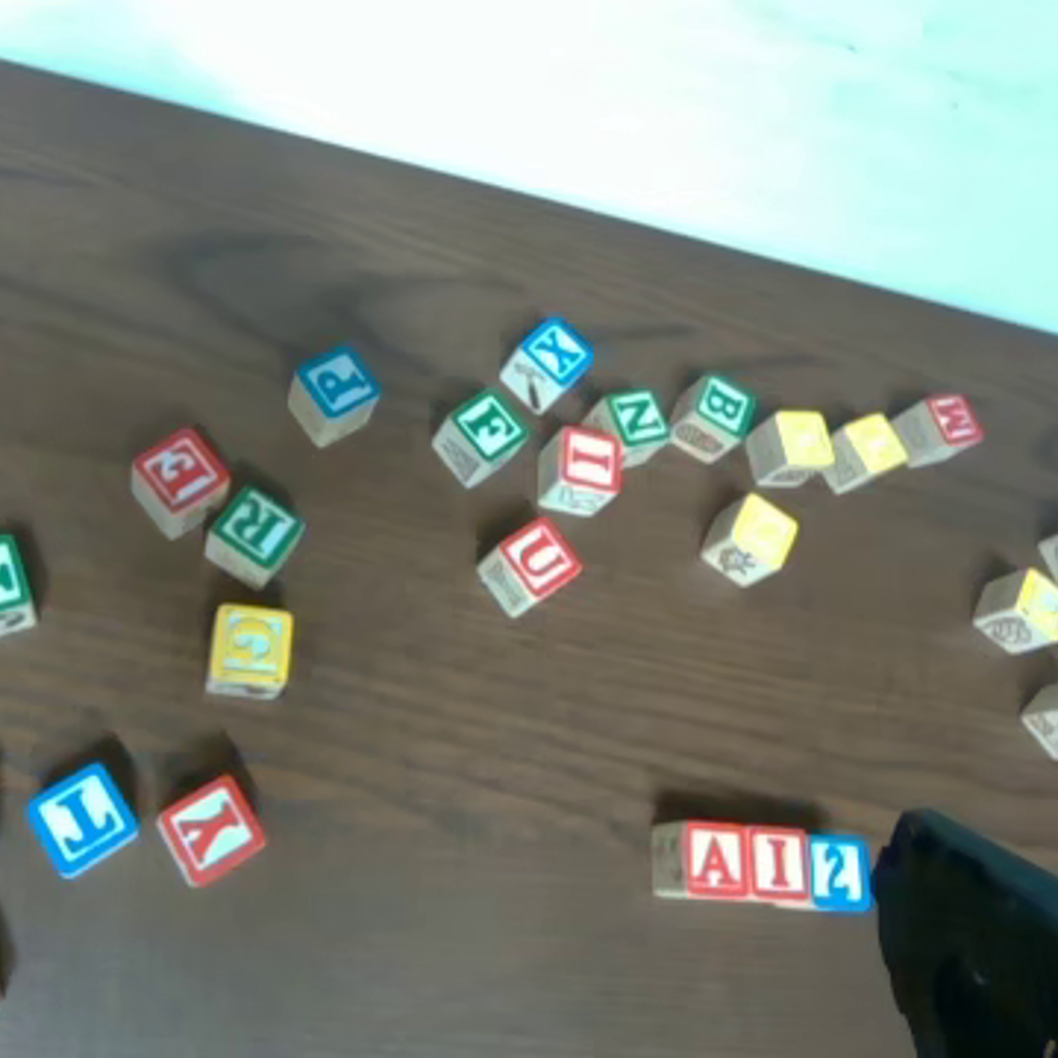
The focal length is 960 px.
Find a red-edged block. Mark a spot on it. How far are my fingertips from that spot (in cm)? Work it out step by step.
Where the fingertips would meet: at (403, 867), depth ≈ 9.5 cm
Red-edged block: at (774, 841), depth ≈ 40.9 cm
Forward = object depth - fingertip depth = 40.9 - 9.5 = 31.4 cm
Right of the fingertips ≈ 15.6 cm
Down from the fingertips ≈ 10.1 cm
Distance = √(forward² + right² + down²) = √(31.4² + 15.6² + 10.1²) = 36.5 cm
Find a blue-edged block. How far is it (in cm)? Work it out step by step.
Pixel: (83, 818)
Edge pixels: (59, 782), (104, 857)
Size in the image = √((104 - 59)² + (857 - 782)²) = 87 px
Actual size ≈ 3.2 cm
Distance = focal length · actual size / size in the image = 960 · 3.2 / 87 = 35.3 cm
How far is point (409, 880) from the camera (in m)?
0.39
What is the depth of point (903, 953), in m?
0.09
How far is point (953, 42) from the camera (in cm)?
43.5
